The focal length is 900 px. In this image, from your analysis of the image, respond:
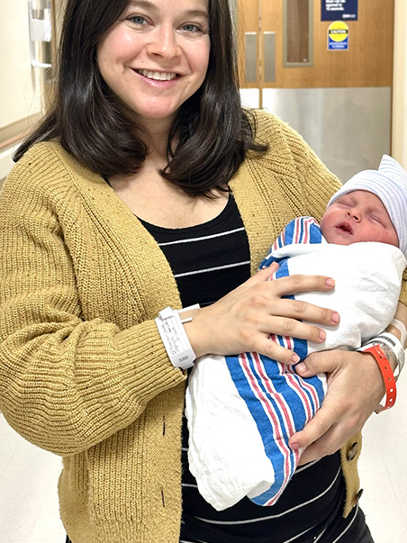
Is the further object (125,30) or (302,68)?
(302,68)

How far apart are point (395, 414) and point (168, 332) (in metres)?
2.85

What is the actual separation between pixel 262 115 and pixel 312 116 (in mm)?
7426

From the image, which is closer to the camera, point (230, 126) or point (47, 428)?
point (47, 428)

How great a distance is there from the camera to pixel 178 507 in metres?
1.25

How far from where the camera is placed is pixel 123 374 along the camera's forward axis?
3.82ft

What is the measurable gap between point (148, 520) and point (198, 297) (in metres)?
0.33

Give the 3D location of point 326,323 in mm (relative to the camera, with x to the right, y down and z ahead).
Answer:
(172, 73, 1258)

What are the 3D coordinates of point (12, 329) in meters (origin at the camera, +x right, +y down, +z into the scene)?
(-0.26, 0.08, 1.20)

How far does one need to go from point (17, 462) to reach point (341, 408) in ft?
8.25

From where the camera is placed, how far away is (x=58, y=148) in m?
1.36

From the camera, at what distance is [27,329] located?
1.19m

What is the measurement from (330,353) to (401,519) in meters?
1.96

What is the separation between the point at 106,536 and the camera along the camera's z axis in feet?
4.13

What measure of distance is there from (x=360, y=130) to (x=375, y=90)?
0.41m

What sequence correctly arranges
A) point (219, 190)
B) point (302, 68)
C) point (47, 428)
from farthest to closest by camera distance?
point (302, 68) > point (219, 190) > point (47, 428)

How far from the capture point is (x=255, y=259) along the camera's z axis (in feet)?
4.55

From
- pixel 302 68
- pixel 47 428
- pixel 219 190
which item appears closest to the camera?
pixel 47 428

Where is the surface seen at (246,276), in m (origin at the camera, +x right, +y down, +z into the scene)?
(0.07, 0.01, 1.39)

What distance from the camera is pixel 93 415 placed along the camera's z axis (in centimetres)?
116

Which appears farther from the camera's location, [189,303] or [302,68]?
[302,68]

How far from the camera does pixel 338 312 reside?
4.23 feet

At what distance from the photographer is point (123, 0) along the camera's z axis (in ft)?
4.23
